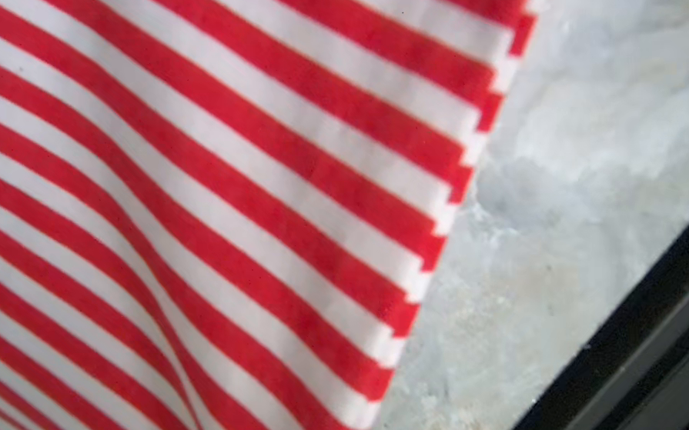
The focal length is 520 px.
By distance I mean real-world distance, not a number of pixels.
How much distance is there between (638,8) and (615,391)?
0.10 metres

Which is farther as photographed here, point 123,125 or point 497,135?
point 497,135

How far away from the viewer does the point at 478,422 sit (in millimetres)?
165

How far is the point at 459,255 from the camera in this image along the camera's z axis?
14.5 centimetres

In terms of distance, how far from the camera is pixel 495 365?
0.524 feet

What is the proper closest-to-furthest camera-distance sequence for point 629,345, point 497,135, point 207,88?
point 207,88, point 497,135, point 629,345

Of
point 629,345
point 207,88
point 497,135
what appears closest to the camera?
point 207,88

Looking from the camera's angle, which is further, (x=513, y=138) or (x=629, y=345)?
(x=629, y=345)

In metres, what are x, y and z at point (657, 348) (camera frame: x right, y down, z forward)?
(0.093, 0.039, 0.170)

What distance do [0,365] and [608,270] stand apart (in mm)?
165

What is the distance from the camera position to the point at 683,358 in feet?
0.57

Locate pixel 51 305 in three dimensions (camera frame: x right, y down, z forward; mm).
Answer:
(-69, 20, 112)

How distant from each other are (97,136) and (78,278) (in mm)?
31

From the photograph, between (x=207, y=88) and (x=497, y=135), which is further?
(x=497, y=135)

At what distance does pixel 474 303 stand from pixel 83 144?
108 mm

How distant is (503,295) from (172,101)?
103mm

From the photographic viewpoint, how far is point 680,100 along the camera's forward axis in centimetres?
14.7

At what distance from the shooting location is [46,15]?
99 millimetres

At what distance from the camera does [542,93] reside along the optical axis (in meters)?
0.14

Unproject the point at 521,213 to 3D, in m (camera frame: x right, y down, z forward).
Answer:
(0.045, 0.001, 0.146)

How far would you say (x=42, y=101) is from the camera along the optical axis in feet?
0.34

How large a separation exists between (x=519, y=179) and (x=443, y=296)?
1.33 inches

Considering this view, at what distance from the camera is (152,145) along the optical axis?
10.0 cm
